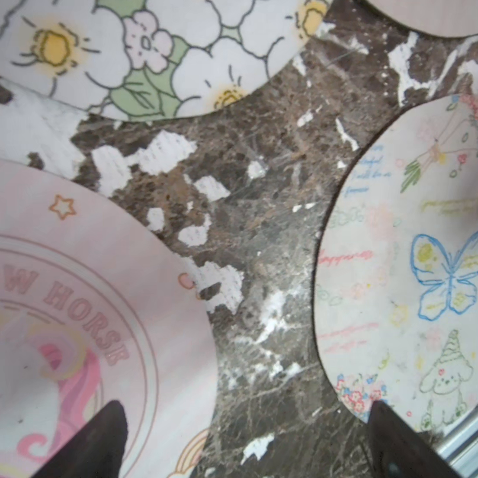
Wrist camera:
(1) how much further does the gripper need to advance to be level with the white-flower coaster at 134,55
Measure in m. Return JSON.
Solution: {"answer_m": 0.064}
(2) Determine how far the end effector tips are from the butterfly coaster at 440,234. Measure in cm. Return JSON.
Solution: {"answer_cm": 13.9}
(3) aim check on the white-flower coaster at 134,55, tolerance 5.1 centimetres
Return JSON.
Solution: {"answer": false}
